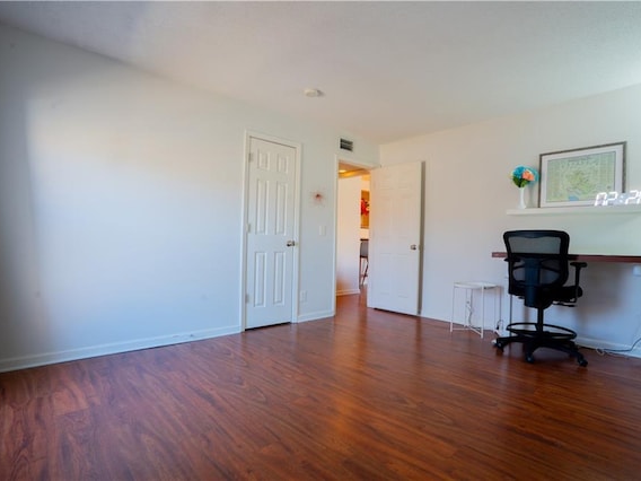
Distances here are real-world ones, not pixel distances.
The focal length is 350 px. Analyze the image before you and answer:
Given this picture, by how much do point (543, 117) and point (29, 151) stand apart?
173 inches

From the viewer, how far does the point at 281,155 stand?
394 centimetres

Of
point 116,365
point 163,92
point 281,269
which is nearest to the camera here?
point 116,365

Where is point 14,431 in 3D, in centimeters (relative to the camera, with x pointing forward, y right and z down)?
(172, -143, 90)

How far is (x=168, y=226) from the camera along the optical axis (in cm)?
316

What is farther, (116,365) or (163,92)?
(163,92)

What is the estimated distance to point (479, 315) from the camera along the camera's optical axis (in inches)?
154

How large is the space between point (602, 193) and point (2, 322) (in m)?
4.82

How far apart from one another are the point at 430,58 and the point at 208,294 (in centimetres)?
277

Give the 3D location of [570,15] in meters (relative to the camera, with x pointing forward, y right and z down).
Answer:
(2.06, 1.49, -1.34)

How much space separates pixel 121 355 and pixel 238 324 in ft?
3.48

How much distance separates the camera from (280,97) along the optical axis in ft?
11.4

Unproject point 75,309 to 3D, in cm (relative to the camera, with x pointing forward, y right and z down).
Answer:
(273, -183, 52)

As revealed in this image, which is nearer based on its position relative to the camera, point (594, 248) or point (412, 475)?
point (412, 475)

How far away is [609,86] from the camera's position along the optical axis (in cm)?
297

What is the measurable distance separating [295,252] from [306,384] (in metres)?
1.95

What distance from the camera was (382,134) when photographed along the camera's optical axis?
14.9 feet

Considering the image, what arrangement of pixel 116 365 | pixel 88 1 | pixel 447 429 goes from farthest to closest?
pixel 116 365
pixel 88 1
pixel 447 429

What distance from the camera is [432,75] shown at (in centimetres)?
288

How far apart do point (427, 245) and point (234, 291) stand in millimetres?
2414

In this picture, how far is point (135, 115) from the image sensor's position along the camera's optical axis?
9.80ft

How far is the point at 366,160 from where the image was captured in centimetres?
482
